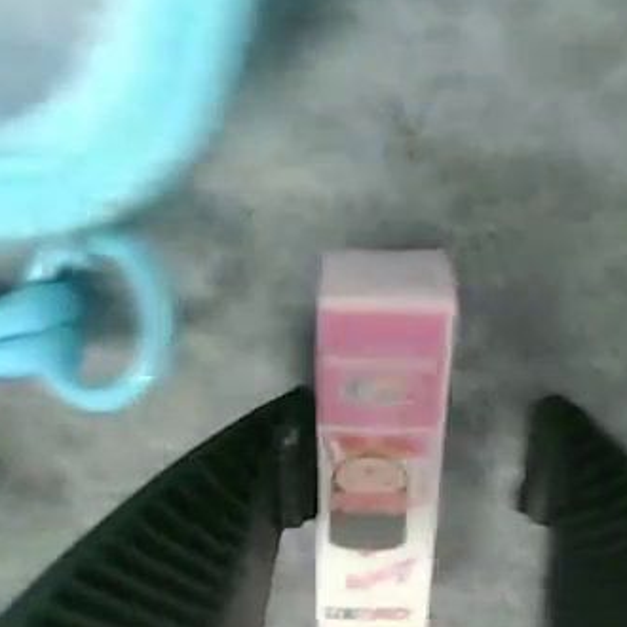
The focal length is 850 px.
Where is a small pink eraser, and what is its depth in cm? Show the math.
Pixel: (380, 437)
Edge pixels: (318, 459), (441, 459)
Size in the image = 441 - 318 = 123 px
Actual size ≈ 1.6 cm
Depth = focal length × actual size / size in the image = 850 × 1.6 / 123 = 11.1 cm
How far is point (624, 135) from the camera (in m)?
0.10
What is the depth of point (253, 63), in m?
0.10
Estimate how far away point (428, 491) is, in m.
0.12
